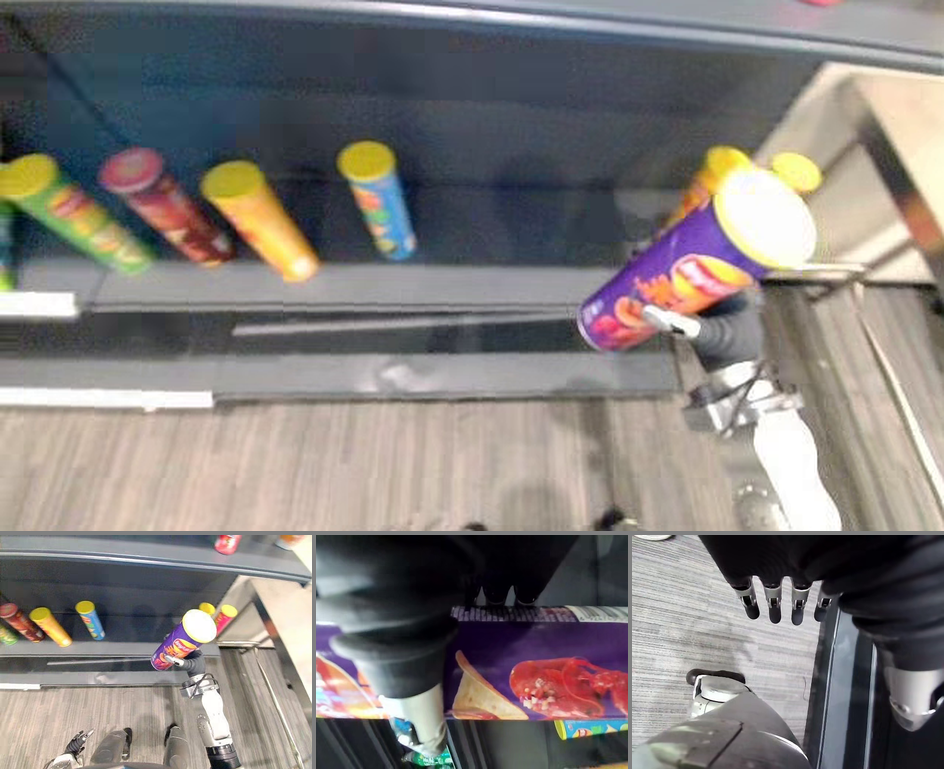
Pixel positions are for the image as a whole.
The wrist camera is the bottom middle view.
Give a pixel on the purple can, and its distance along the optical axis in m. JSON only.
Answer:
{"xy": [535, 676], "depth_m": 0.077}

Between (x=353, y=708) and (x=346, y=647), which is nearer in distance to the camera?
(x=346, y=647)

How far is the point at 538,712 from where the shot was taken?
3.18 inches

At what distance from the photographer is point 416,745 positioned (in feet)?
0.242

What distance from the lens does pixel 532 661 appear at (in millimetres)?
77

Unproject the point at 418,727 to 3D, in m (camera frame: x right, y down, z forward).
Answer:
(-0.023, 0.033, 0.070)

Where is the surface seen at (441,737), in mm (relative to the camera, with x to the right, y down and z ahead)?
(-14, 43, 79)

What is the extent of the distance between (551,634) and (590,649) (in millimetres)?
21

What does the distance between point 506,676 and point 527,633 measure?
25 millimetres

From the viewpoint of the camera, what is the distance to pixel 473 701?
0.081 m

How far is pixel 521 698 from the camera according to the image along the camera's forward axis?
0.258 ft

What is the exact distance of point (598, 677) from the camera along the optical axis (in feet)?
0.250

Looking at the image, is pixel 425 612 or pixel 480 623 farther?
pixel 480 623

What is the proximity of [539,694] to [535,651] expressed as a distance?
2.3 centimetres

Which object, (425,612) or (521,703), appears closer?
(425,612)

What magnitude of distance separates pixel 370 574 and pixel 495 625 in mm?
56

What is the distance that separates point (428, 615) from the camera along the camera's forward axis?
0.159 feet

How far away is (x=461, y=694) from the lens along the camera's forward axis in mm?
81
